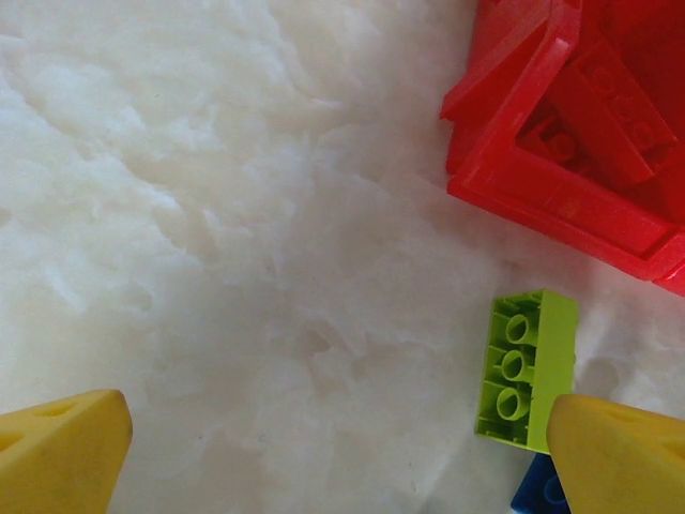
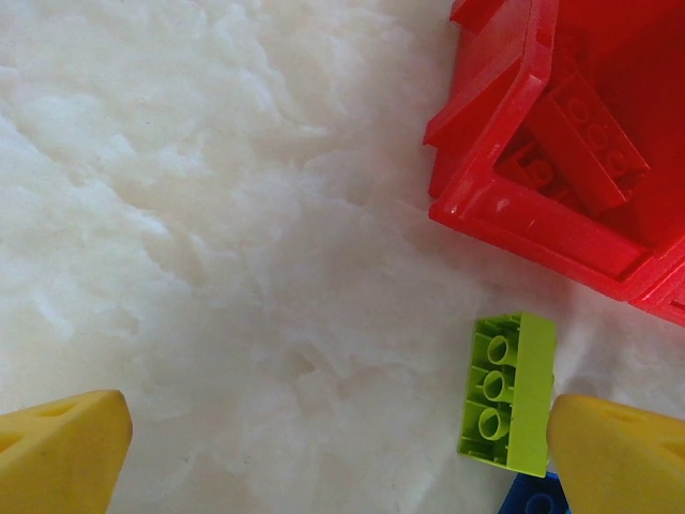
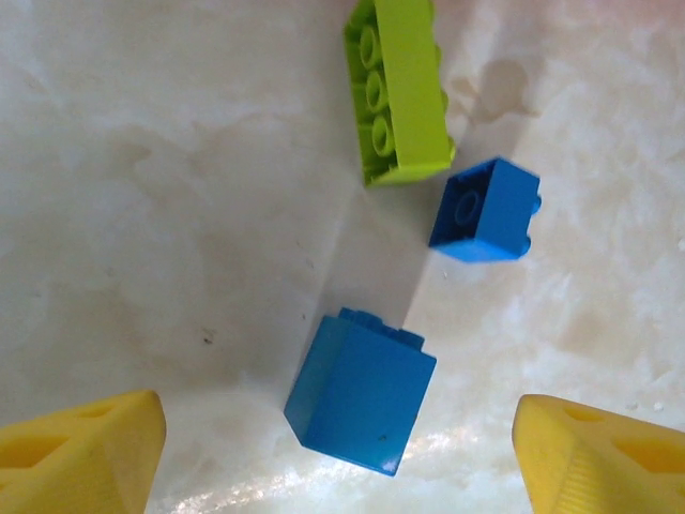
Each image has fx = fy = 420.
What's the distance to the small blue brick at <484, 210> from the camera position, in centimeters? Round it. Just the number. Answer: 14
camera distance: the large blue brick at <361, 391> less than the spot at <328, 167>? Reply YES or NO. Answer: YES
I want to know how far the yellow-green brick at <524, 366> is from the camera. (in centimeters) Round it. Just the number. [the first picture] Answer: 17
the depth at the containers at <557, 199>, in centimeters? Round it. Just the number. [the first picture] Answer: 17
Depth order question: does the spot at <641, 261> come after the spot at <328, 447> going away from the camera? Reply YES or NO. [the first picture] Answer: YES
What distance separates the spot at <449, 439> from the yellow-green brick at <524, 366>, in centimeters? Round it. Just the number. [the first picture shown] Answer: 4
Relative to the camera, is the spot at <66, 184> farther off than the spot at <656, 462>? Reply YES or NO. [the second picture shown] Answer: YES
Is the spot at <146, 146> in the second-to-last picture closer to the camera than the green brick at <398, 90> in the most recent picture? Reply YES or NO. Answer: NO
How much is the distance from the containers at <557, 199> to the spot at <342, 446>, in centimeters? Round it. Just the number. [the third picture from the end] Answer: 13
